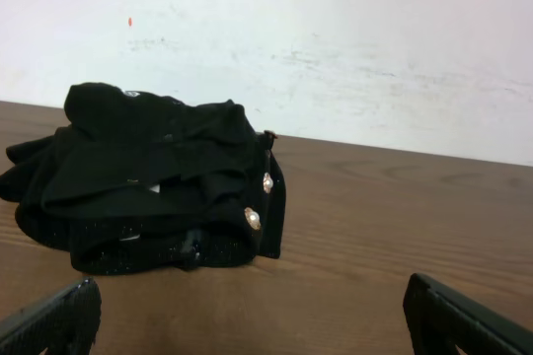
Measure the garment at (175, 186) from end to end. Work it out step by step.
Actual span ≈ 33.1 cm
Opposite edges: (9, 169), (284, 198)
Span in the image = √((284 - 9)² + (198 - 169)²) = 277 px
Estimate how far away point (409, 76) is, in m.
0.57
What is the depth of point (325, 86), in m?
0.58
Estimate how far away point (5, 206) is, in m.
0.35
